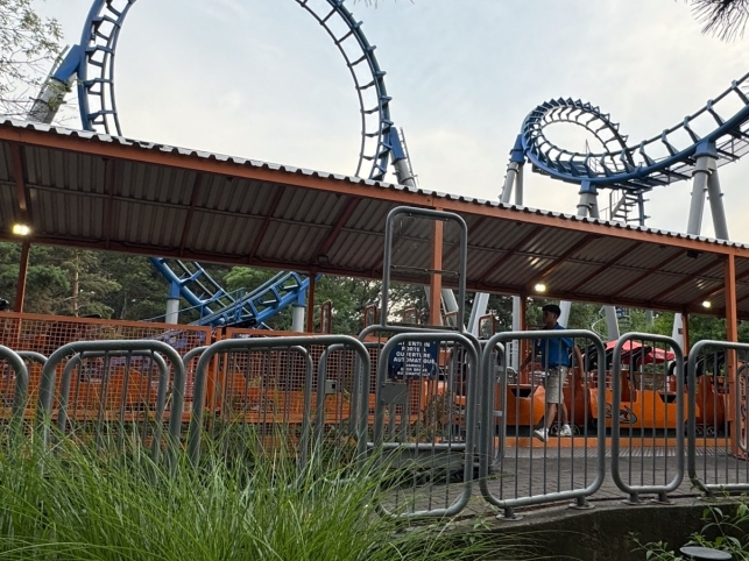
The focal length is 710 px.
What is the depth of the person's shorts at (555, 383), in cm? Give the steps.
Edge pixels: (558, 366), (551, 404)
Actual size: about 34.0 cm
Size in pixels = sqrt((558 - 551)^2 + (404 - 366)^2) = 39 px
Distance from the camera = focal length * actual size / size in pixels = 710 * 34.0 / 39 = 619.0 cm
